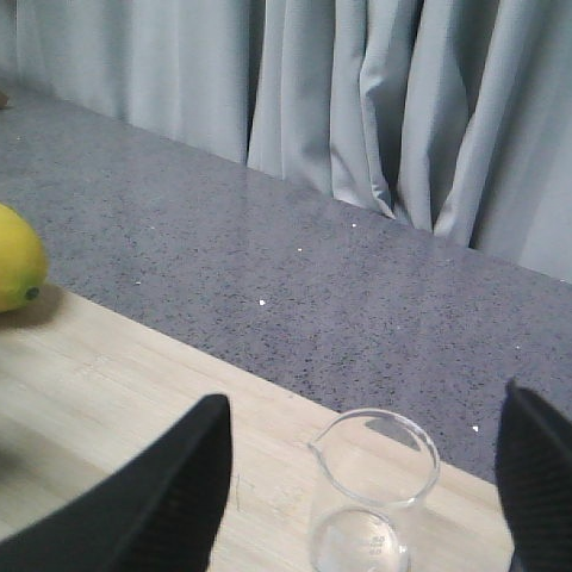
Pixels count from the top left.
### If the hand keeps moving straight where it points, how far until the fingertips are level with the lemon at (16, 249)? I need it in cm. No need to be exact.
22cm

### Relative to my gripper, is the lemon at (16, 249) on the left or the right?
left

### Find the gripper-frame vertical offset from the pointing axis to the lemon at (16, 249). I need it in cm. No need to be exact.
down 3cm

